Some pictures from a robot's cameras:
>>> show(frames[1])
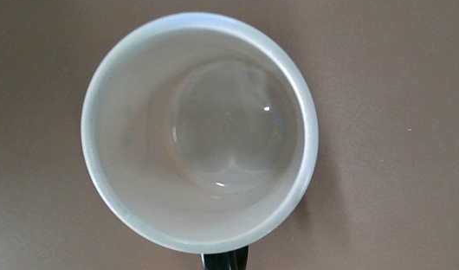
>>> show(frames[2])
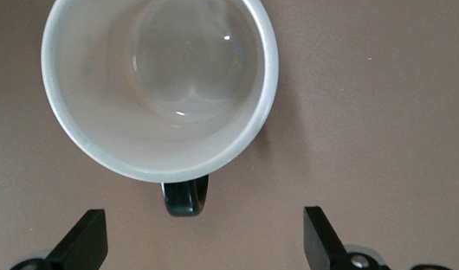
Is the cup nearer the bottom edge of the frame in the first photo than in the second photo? yes
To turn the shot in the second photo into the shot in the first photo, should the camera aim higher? yes
